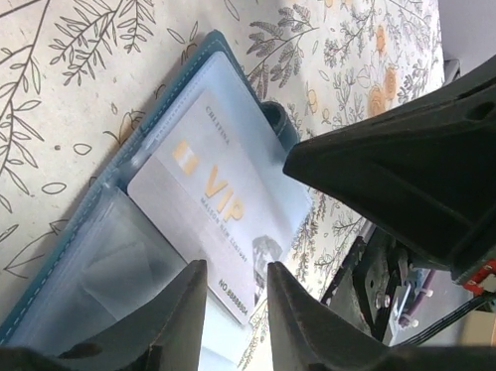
The card holder at x=113, y=260 lies roughly 1.6 inches from the fingertips.
